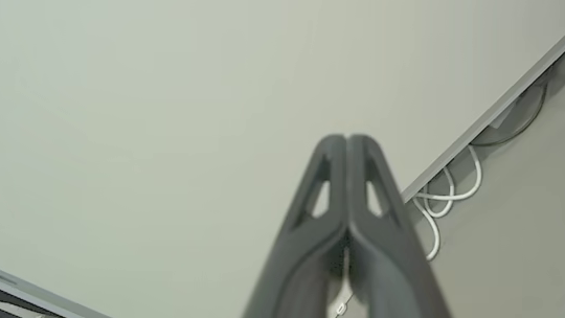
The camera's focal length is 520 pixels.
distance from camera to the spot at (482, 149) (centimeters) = 81.7
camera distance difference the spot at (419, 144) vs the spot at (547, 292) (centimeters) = 16.5
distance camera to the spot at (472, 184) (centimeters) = 79.6
